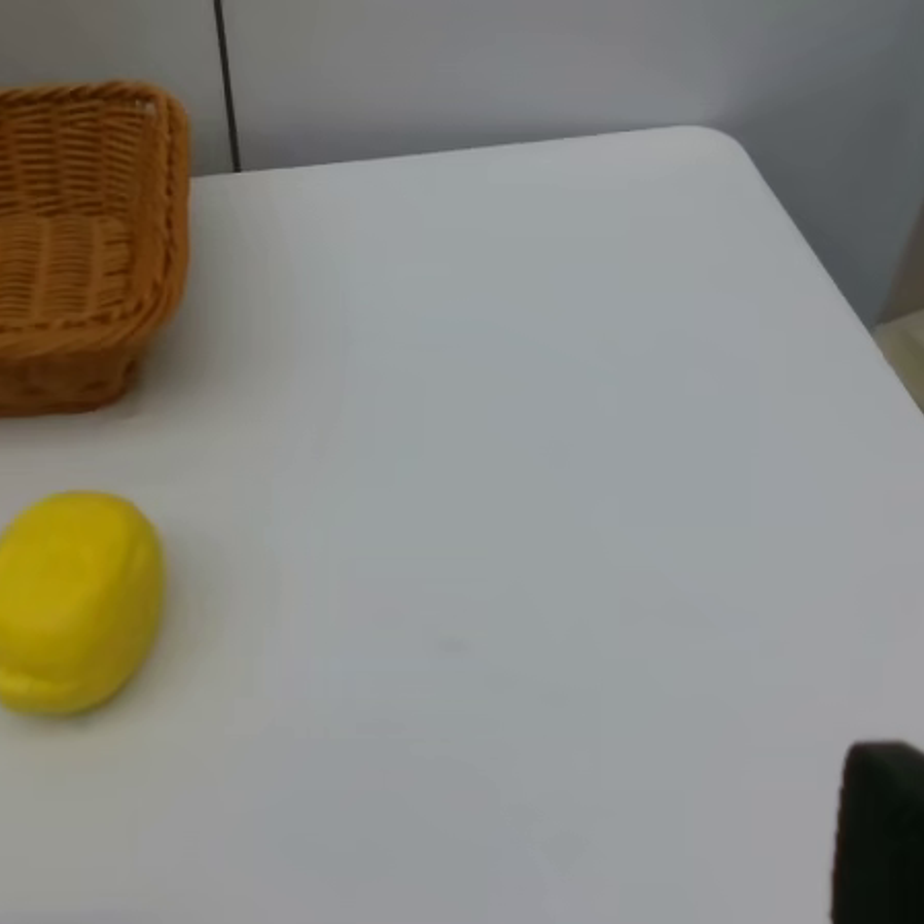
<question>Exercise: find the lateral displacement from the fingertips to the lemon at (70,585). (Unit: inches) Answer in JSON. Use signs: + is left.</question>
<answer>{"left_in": 3.8}</answer>
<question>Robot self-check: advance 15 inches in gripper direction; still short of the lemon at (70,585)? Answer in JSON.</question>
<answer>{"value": false}</answer>
